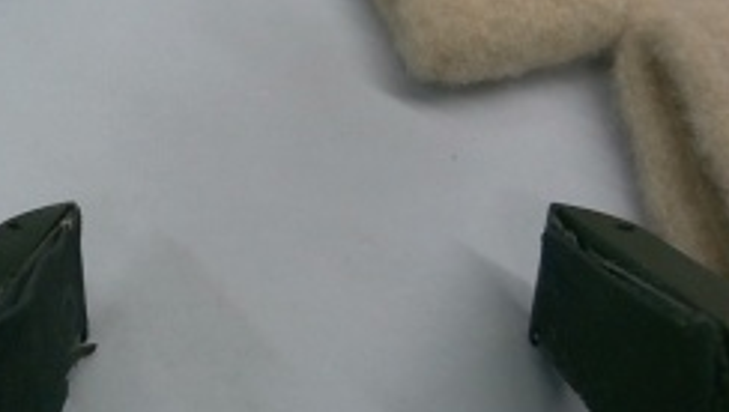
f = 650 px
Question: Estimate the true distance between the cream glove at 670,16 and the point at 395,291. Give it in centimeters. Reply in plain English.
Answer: In the real scene, the cream glove at 670,16 and the point at 395,291 are separated by 7.0 centimeters, point to point.

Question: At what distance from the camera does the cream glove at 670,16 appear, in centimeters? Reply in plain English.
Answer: From the lens, the cream glove at 670,16 is about 12.6 centimeters away.

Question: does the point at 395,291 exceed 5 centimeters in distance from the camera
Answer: Yes

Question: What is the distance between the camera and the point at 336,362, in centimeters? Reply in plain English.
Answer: The distance from the camera to the point at 336,362 is 10.4 centimeters.

